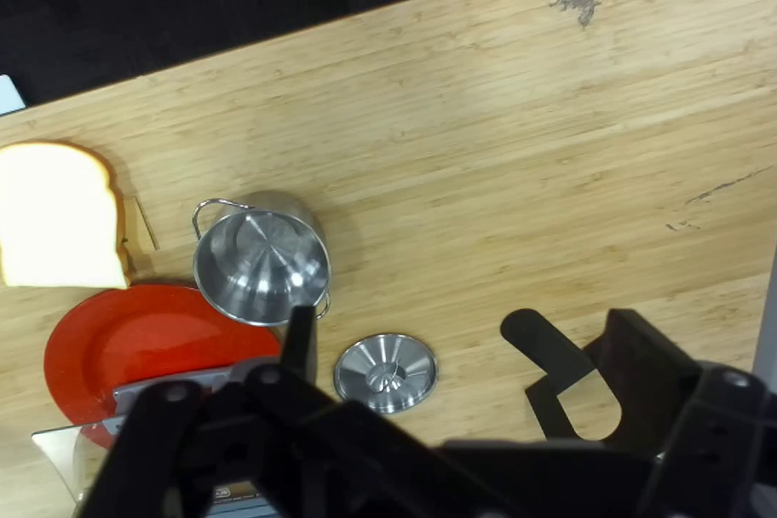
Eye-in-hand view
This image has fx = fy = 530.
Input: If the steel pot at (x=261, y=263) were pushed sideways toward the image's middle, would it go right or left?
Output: right
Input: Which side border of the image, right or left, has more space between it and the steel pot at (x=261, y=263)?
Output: right
